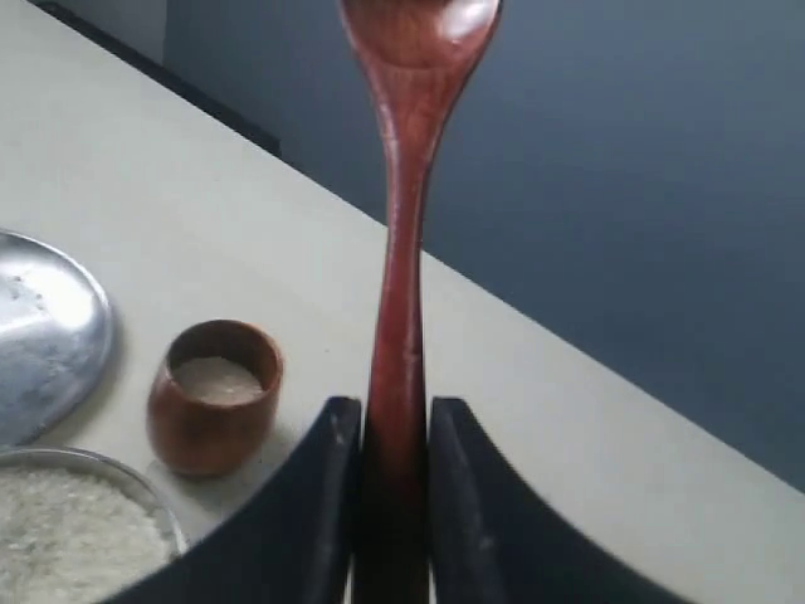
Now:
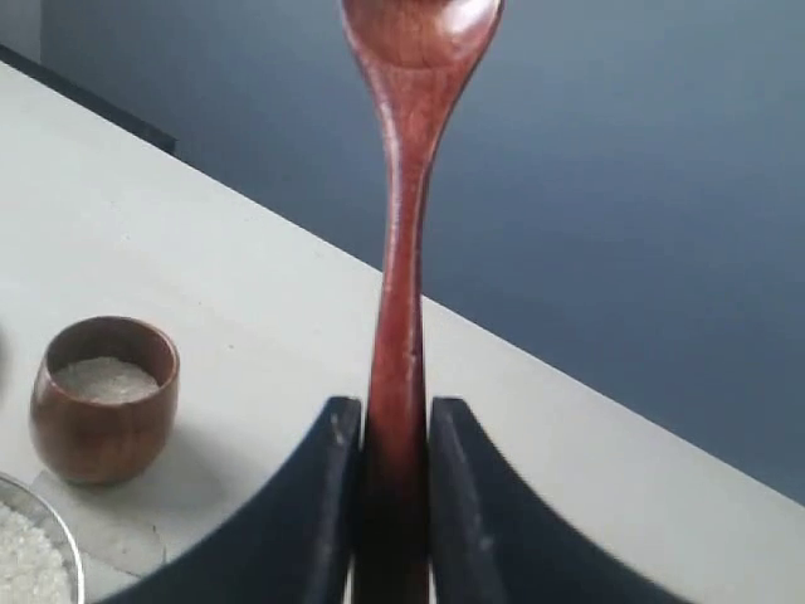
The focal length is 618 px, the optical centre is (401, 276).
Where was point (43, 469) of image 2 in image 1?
[155, 458]
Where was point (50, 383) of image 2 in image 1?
[170, 382]
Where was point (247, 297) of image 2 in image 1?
[343, 302]
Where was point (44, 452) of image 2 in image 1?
[157, 444]
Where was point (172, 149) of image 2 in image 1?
[277, 149]
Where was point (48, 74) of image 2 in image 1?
[167, 76]
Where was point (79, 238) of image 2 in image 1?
[194, 238]
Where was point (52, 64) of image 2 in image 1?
[171, 66]
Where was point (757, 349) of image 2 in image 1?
out of view
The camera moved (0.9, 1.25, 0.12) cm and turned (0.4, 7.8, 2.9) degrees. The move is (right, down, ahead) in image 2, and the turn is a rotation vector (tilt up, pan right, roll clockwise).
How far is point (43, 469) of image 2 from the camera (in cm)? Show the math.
Same point in image 1: (155, 458)
Lens distortion: small
With the camera's turn undone = (155, 458) rotated by (-0.4, -7.8, -2.9) degrees = (61, 490)
Disparity in y = 490 − 469 = 21 px
Pixels from centre = 490 − 276 = 214 px
Depth = (focal length × move down − pixels from centre × move ahead) / disparity = (618 × 1.25 − 214 × 0.12) / 21 = (772.5 − 25.68) / 21 = 746.82 / 21 = 35.6 cm
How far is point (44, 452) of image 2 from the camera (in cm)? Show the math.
Same point in image 1: (157, 444)
Lens distortion: small
With the camera's turn undone = (157, 444) rotated by (-0.4, -7.8, -2.9) degrees = (63, 475)
Disparity in y = 475 − 452 = 23 px
Pixels from centre = 475 − 276 = 199 px
Depth = (focal length × move down − pixels from centre × move ahead) / disparity = (618 × 1.25 − 199 × 0.12) / 23 = (772.5 − 23.88) / 23 = 748.62 / 23 = 32.5 cm
